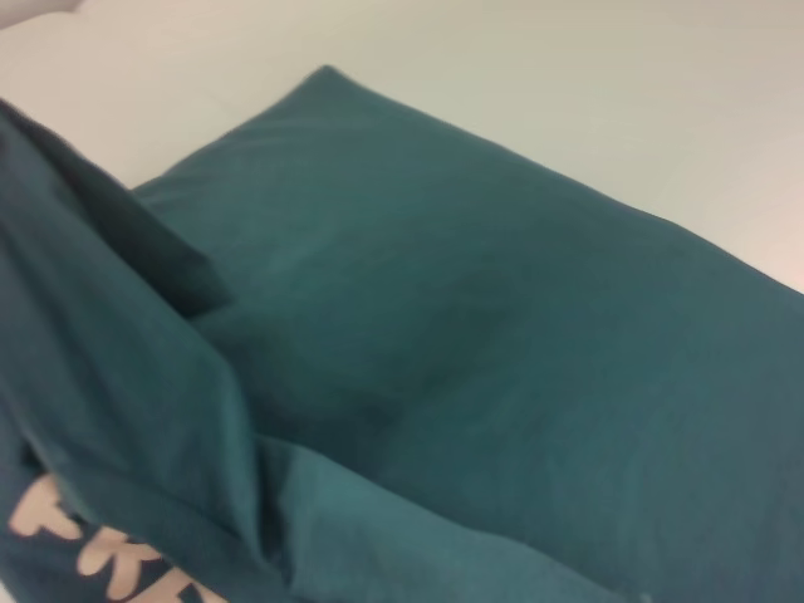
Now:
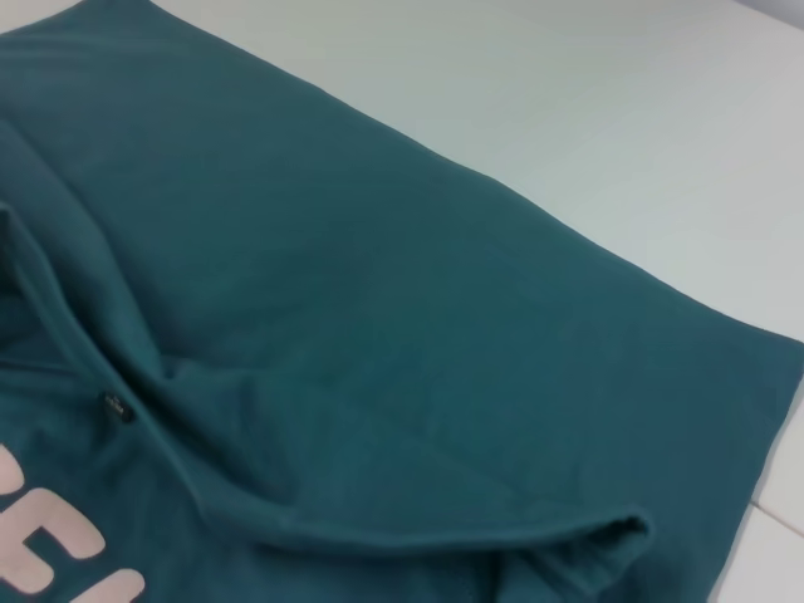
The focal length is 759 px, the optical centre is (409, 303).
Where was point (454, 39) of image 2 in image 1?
[626, 82]
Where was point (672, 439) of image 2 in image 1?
out of view
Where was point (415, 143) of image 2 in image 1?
[594, 195]
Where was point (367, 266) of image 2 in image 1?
[557, 320]
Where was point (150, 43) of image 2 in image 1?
[355, 121]
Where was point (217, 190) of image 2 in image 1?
[423, 256]
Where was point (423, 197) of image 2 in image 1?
[605, 249]
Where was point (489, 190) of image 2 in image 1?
[668, 237]
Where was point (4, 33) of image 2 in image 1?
[238, 124]
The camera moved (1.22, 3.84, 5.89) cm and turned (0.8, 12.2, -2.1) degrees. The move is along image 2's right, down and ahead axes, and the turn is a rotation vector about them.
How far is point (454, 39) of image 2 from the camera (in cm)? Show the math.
Match in image 1: (626, 82)
Lens distortion: small
Corrected for the turn = (626, 82) rotated by (-0.8, -12.2, 2.1) degrees = (466, 106)
Disparity in y = 106 - 39 = 67 px
Pixels from centre = 106 - 303 = -197 px
Depth = (focal length · move down - pixels from centre · move ahead) / disparity = (759 · 3.84 - (-197) · 5.89) / 67 = (2914.56 - (-1160.33)) / 67 = 4074.89 / 67 = 60.8 cm
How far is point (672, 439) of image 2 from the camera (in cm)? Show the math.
Match in image 1: out of view, so can't triangulate
Depth by eye ≈ 35.8 cm
